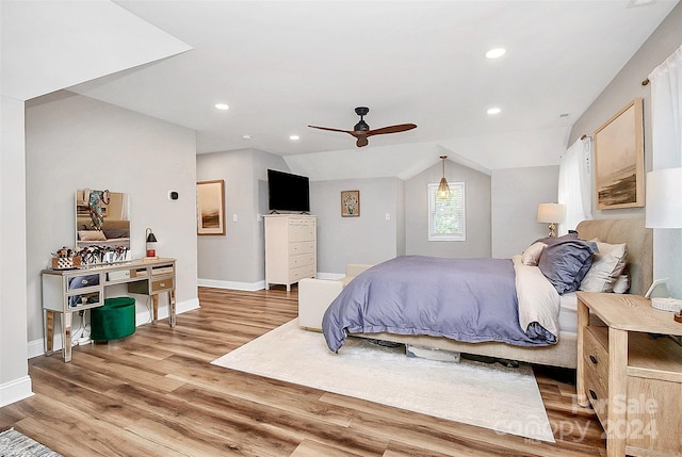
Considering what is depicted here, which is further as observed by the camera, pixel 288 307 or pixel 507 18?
pixel 288 307

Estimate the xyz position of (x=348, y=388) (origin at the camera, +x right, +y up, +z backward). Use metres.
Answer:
(0.06, -1.14, -2.36)

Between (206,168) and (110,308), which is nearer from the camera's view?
(110,308)

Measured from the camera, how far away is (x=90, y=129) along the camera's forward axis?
3.45 meters

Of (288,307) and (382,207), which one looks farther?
(382,207)

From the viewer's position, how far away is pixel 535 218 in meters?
5.42

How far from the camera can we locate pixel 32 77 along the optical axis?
86.0 inches

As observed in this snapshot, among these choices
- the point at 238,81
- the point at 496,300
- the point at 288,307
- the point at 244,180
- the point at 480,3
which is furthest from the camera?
the point at 244,180

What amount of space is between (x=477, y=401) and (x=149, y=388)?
2302mm

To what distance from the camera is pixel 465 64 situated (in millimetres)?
2803

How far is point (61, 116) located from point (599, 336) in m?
4.72

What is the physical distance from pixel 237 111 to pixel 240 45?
155 centimetres

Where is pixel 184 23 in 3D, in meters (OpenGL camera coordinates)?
(-1.03, 1.35, -2.17)

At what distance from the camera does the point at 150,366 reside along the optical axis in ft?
9.03

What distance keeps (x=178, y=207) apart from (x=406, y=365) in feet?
11.4

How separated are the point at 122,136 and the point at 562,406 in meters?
4.76

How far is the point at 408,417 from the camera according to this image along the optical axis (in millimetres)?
2004

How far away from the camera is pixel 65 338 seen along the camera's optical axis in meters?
2.86

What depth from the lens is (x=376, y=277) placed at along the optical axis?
2.95 m

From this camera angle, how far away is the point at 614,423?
5.00 ft

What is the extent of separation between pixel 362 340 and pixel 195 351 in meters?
1.59

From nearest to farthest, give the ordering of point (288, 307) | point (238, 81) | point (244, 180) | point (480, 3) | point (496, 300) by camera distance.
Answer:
point (480, 3) < point (496, 300) < point (238, 81) < point (288, 307) < point (244, 180)

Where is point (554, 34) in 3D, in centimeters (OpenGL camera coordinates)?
(152, 138, -235)
